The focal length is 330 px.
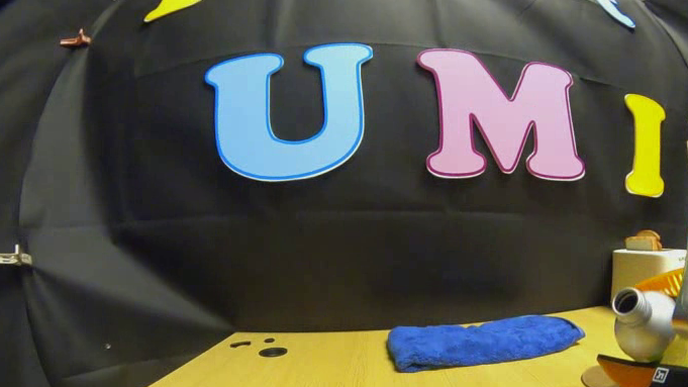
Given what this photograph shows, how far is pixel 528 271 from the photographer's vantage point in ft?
1.969

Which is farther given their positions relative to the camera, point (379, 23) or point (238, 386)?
point (379, 23)

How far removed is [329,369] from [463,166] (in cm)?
48.5

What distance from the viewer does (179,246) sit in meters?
0.623

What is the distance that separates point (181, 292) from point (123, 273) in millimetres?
156

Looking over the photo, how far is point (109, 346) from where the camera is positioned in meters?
0.538

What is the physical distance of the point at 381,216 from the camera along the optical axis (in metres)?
0.616

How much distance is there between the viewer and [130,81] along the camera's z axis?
2.069 ft

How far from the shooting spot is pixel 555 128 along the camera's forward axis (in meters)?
0.595

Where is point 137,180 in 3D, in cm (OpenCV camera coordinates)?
(-45.5, -6.2, 62.2)

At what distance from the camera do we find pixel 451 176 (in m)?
0.606

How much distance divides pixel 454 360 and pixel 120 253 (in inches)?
28.93

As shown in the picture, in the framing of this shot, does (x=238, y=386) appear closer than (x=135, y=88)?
Yes

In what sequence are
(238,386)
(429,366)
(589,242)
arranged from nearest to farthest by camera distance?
(238,386) → (429,366) → (589,242)

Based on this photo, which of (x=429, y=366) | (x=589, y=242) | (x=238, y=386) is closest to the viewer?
(x=238, y=386)

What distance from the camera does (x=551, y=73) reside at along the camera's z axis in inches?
23.93

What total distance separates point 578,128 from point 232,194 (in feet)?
2.533

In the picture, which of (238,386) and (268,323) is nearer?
(238,386)

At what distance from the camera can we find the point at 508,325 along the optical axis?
1.674ft

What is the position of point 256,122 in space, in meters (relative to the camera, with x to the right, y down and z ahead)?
(-0.171, -0.166, 0.618)

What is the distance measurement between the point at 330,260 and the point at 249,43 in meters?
0.578

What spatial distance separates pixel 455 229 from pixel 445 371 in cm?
31.4

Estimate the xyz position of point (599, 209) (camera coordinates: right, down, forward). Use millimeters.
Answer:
(589, 0, 586)
